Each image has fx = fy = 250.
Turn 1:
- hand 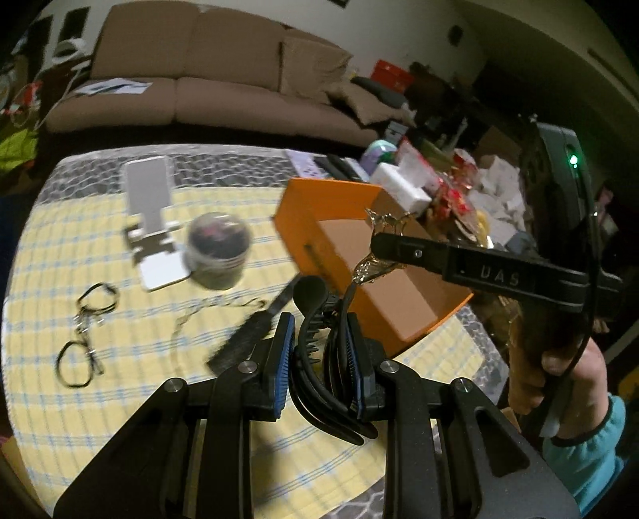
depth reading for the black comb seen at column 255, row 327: 28 cm
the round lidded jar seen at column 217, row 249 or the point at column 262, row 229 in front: the round lidded jar seen at column 217, row 249
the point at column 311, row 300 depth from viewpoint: 13 cm
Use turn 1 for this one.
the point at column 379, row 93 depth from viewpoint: 128 cm
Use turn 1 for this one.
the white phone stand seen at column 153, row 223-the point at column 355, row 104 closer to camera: the white phone stand seen at column 153, row 223
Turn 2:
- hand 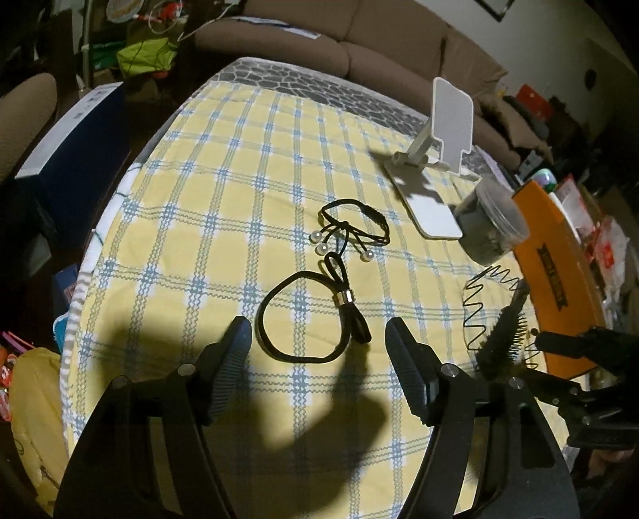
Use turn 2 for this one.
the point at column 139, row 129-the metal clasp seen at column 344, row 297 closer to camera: the metal clasp seen at column 344, row 297
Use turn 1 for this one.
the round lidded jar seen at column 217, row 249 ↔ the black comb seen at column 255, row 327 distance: 10 cm
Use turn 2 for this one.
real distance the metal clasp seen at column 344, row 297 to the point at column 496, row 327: 17 cm
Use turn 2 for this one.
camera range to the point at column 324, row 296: 14 cm
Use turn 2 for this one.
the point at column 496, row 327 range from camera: 18 cm
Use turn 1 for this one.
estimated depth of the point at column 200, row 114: 80 cm
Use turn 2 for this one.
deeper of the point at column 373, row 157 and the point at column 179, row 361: the point at column 373, row 157
